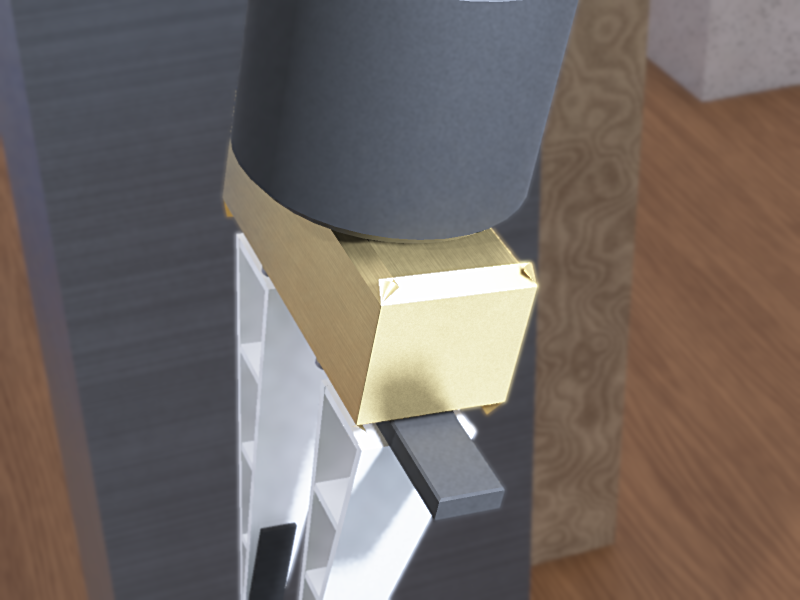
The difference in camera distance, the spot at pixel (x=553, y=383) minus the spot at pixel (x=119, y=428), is 616 millimetres.
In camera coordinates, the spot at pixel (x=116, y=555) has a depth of 913 millimetres.
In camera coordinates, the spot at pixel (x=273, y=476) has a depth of 390 millimetres.
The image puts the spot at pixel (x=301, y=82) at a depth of 281 millimetres.
